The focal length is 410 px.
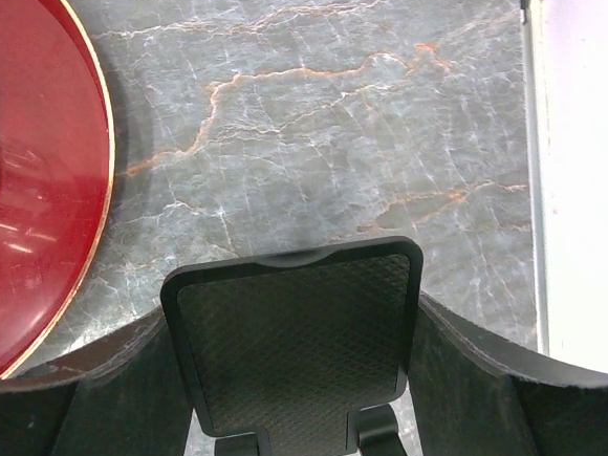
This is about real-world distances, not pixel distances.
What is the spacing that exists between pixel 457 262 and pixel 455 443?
0.599 ft

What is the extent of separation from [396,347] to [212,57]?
213mm

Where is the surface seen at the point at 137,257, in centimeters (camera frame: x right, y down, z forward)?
(-9.7, 1.7, 23.9)

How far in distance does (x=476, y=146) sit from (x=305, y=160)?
0.115 meters

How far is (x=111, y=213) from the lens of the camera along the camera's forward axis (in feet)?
0.787

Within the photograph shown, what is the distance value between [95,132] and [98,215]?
51mm

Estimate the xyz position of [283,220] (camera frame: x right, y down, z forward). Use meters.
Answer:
(-0.012, -0.004, 0.251)

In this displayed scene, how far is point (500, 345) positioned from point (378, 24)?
0.245 metres

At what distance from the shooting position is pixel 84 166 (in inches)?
9.34

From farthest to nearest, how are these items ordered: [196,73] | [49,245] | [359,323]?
1. [196,73]
2. [49,245]
3. [359,323]

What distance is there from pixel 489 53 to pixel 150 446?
300 mm

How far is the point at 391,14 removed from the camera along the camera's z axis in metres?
0.275

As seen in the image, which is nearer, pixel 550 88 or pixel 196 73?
pixel 196 73

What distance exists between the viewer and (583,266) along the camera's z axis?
0.861ft

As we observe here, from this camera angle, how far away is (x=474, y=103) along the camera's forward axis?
0.901ft

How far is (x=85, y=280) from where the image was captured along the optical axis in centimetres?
23.4

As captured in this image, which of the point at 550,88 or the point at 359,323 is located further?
the point at 550,88

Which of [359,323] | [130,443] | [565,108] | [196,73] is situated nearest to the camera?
[130,443]

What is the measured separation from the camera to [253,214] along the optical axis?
24.9 centimetres

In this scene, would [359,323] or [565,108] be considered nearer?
[359,323]

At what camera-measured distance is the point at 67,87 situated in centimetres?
24.1

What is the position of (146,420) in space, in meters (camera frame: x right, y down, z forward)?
(-0.036, 0.044, 0.092)

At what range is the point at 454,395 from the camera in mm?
92
